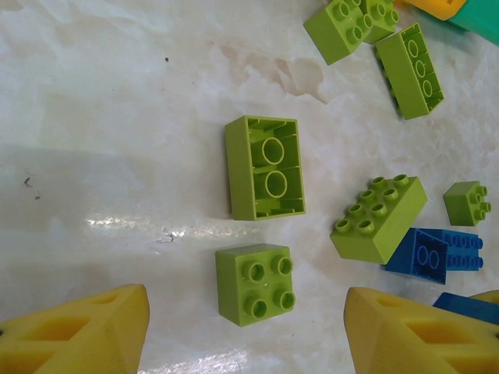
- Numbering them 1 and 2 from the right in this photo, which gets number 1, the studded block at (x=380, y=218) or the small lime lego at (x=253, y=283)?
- the studded block
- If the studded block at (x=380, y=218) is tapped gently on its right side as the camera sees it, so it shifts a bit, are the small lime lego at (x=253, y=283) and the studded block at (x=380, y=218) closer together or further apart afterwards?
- closer together
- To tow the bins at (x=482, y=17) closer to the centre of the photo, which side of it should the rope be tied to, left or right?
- left
